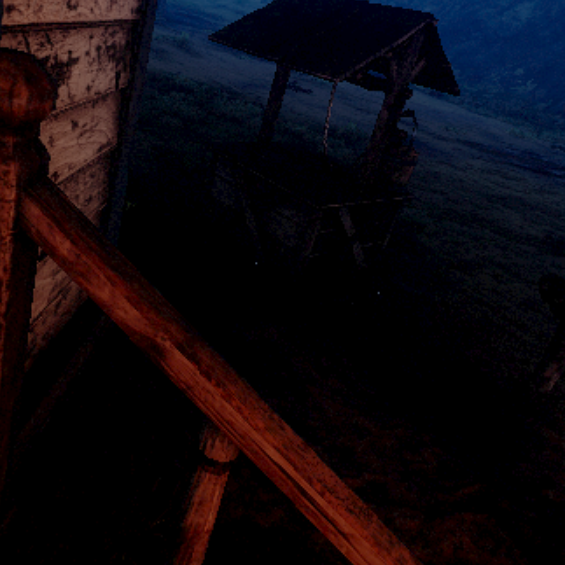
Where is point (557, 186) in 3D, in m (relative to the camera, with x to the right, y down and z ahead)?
(5.34, -2.03, 12.07)

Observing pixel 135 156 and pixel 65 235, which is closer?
pixel 65 235

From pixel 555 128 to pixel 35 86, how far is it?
958 inches

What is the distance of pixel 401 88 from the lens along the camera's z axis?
4653 mm

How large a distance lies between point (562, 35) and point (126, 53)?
32702mm

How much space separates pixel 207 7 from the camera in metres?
32.8

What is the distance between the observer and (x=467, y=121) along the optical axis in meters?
17.6

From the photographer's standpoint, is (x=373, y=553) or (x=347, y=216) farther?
(x=347, y=216)

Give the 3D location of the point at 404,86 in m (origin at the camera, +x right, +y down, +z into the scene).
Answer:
(0.98, -1.65, 4.70)

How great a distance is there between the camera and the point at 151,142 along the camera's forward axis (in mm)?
7416

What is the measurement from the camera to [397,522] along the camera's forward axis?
3001mm

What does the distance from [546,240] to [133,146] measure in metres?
5.66

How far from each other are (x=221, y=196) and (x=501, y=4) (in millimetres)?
32001

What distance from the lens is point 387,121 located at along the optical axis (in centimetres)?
478

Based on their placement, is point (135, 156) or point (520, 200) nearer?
point (135, 156)

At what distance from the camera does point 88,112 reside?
1513 mm

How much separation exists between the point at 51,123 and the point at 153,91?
10.0 m

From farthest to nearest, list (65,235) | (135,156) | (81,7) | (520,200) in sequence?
(520,200) > (135,156) > (81,7) > (65,235)

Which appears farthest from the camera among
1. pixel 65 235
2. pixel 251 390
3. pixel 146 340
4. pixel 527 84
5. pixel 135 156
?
pixel 527 84

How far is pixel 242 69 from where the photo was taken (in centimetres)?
1677

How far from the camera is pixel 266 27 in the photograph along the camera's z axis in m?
4.69

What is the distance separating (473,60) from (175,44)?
1843cm

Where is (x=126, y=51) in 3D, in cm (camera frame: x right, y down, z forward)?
(-50, -74, 166)
